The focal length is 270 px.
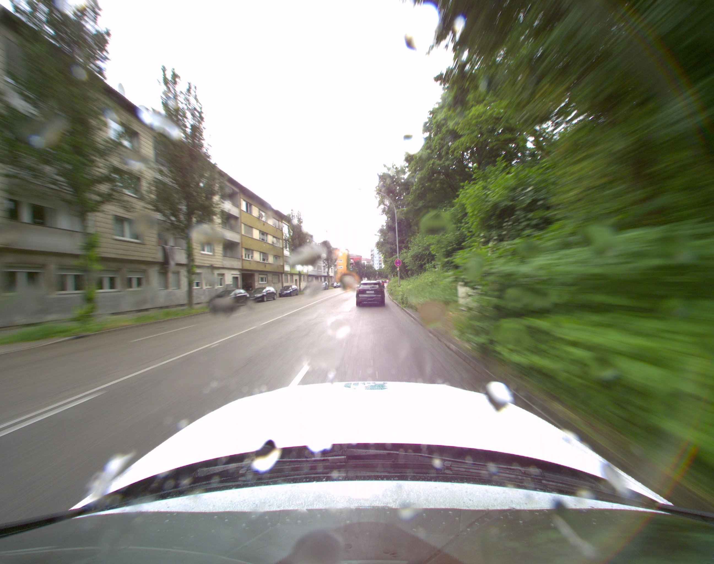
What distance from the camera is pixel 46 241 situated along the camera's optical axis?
12386 millimetres

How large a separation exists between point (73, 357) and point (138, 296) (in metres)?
13.5

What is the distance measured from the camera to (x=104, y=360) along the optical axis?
19.6 ft

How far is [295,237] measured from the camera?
140ft

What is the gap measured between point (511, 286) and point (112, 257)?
20.3m

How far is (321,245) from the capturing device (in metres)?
66.6

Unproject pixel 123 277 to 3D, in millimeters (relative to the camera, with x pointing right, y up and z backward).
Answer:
(-14685, 178, -16429)

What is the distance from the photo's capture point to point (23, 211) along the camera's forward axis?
12551mm

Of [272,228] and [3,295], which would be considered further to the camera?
[272,228]

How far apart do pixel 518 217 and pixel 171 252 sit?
74.7 ft

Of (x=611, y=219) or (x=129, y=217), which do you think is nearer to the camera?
(x=611, y=219)

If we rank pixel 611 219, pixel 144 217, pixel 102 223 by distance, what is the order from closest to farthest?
pixel 611 219 < pixel 102 223 < pixel 144 217

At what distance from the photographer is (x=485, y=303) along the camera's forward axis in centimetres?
422

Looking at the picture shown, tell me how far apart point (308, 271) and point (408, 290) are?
4755 centimetres

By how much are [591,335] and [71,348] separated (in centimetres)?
1182

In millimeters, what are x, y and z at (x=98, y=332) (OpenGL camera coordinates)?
(-9870, -1931, -10013)

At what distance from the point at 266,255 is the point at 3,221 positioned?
90.9ft

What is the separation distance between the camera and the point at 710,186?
5040 mm

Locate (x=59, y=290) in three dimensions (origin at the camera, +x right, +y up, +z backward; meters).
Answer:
(-14.81, -0.50, -13.09)

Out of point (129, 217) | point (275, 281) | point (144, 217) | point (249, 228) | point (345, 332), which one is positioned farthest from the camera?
point (275, 281)

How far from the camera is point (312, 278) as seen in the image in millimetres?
65182

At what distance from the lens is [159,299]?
63.3ft
